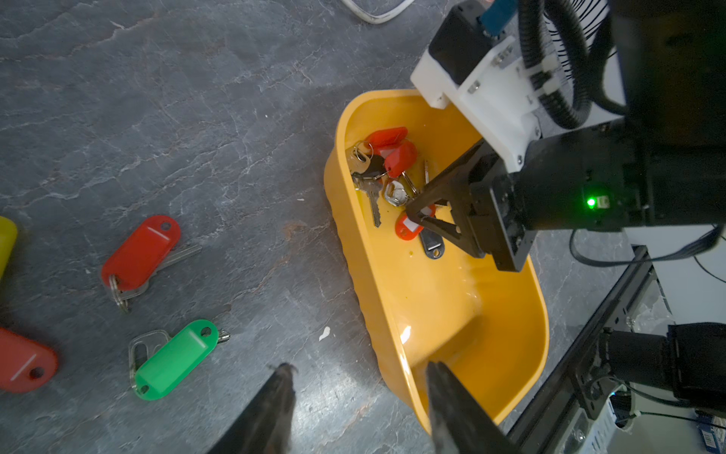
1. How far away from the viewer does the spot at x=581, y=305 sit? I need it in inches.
Close to 15.4 inches.
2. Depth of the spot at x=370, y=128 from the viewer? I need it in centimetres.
It's 22.6 centimetres away.
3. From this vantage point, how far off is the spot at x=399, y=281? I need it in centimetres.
It's roughly 24.4 centimetres from the lens.
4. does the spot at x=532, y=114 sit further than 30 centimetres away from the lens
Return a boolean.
False
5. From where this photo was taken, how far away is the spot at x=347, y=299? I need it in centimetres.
The depth is 21.9 centimetres.
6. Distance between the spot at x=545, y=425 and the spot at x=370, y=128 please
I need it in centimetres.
Around 37.7 centimetres, point to point.
